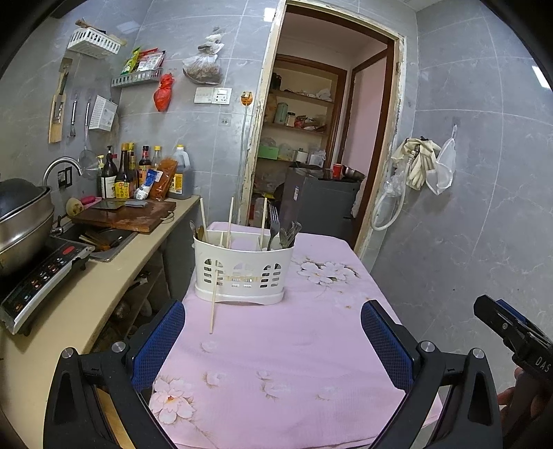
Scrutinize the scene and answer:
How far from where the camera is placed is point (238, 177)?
99.2cm

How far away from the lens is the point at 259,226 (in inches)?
79.16

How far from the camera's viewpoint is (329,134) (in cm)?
203.4

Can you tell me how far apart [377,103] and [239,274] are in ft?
5.55

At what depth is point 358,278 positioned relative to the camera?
0.56 metres

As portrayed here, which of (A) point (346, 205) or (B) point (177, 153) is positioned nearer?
(B) point (177, 153)

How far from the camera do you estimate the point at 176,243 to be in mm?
1093

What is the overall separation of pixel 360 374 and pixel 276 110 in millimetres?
2325

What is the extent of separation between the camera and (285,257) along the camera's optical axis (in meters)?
0.39

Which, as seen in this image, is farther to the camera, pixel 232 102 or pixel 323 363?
pixel 232 102

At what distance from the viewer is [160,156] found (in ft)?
2.91

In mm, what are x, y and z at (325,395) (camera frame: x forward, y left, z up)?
(238, -74, -222)

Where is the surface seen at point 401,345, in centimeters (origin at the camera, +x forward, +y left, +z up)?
(6.7, -5.2, -4.2)

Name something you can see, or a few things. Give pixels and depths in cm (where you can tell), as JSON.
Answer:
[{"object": "fork", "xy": [274, 221]}, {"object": "steel pot", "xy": [21, 221]}, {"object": "tiled wall", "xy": [484, 207]}, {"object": "counter", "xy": [80, 304]}, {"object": "induction hob", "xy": [38, 276]}, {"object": "cutting board", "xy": [128, 216], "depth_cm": 59.8}]

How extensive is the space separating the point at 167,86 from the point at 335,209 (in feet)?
4.33

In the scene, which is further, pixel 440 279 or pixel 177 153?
pixel 177 153

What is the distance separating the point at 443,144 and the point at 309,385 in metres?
1.07

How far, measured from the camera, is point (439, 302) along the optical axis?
0.67m
